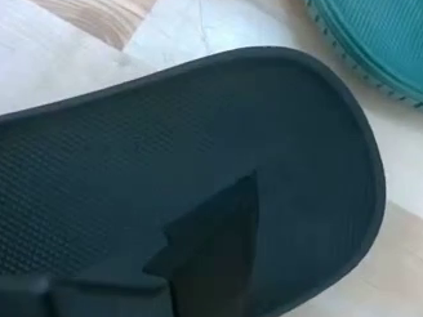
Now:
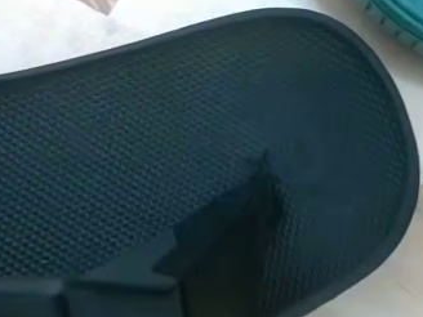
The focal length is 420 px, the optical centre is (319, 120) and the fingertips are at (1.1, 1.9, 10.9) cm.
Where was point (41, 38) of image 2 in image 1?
[61, 68]
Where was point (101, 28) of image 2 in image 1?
[115, 62]
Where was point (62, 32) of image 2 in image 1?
[80, 64]
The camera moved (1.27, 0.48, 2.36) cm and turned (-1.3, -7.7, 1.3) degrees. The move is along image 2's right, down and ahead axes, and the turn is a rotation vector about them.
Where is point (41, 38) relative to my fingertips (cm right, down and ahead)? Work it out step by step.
Same point in image 1: (61, 68)
Lens distortion: small
With the camera's turn undone = (61, 68) rotated by (1.3, 7.7, -1.3) degrees = (132, 67)
Parallax in x = 132 - 41 = 91 px
Pixels from centre = 132 - 319 = -187 px
Depth = (focal length * move right - pixels from centre * move ahead) / parallax = (420 * 1.27 - (-187) * 2.36) / 91 = (533.4 - (-441.32)) / 91 = 974.72 / 91 = 10.7 cm
Right of the camera = (x - centre x) * depth / focal length = (41 - 319) * 10.7 / 420 = -7.1 cm
Down from the camera = (y - centre y) * depth / focal length = (38 - 120) * 10.7 / 420 = -2.1 cm
Offset = (right, down, depth) - fingertips = (-7.1, -2.1, 10.7) - (1.1, 1.9, 10.9) = (-8.2, -4.0, -0.2) cm
If I closed now, would that point be between the fingertips? no
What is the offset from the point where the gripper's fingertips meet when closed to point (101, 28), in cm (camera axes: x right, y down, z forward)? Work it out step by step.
Same point in image 1: (115, 62)
Lens distortion: small
With the camera's turn undone = (115, 62) rotated by (1.3, 7.7, -1.3) degrees = (179, 59)
Parallax in x = 179 - 101 = 78 px
Pixels from centre = 179 - 319 = -140 px
Depth = (focal length * move right - pixels from centre * move ahead) / parallax = (420 * 1.27 - (-140) * 2.36) / 78 = (533.4 - (-330.4)) / 78 = 863.8 / 78 = 11.1 cm
Right of the camera = (x - centre x) * depth / focal length = (101 - 319) * 11.1 / 420 = -5.8 cm
Down from the camera = (y - centre y) * depth / focal length = (28 - 120) * 11.1 / 420 = -2.4 cm
Offset = (right, down, depth) - fingertips = (-5.8, -2.4, 11.1) - (1.1, 1.9, 10.9) = (-6.9, -4.3, 0.2) cm
If I closed now, would that point be between the fingertips? no
